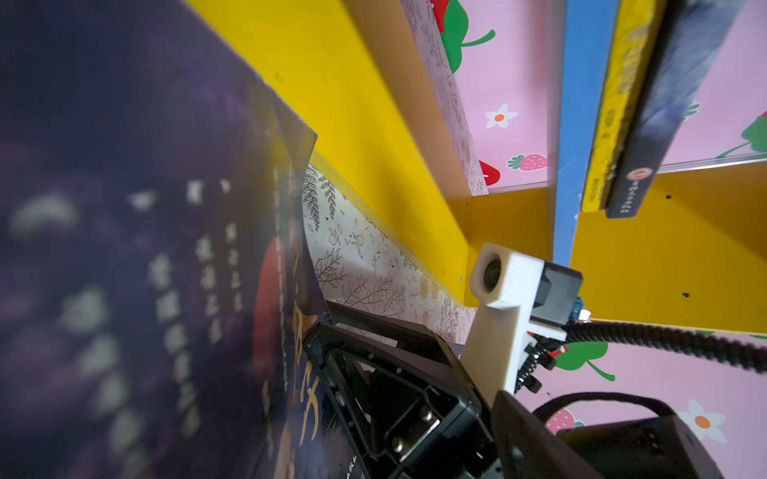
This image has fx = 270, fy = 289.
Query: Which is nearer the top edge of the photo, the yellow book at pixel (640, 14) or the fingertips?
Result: the yellow book at pixel (640, 14)
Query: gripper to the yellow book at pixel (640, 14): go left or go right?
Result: right
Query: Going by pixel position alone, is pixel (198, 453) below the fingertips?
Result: yes
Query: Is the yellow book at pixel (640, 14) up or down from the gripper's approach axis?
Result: up
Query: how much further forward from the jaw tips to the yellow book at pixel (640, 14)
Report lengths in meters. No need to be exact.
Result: 0.03
